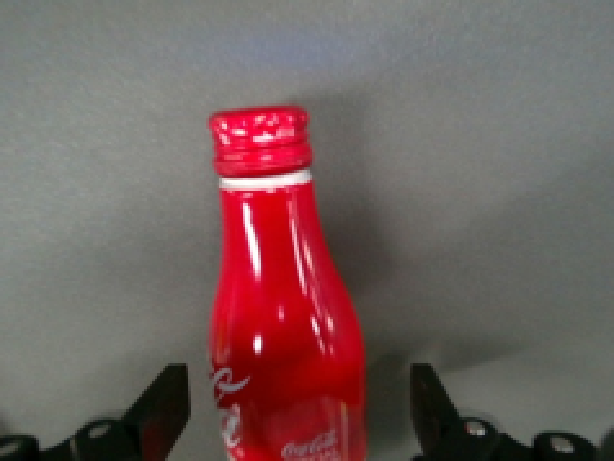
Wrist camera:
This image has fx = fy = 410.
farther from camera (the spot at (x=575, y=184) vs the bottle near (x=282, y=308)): The spot at (x=575, y=184).
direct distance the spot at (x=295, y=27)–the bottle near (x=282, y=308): 3.6in.
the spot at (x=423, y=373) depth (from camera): 5.1in.
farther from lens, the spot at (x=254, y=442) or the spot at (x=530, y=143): The spot at (x=530, y=143).
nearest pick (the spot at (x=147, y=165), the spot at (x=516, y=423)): The spot at (x=147, y=165).
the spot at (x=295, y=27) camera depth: 5.3in.
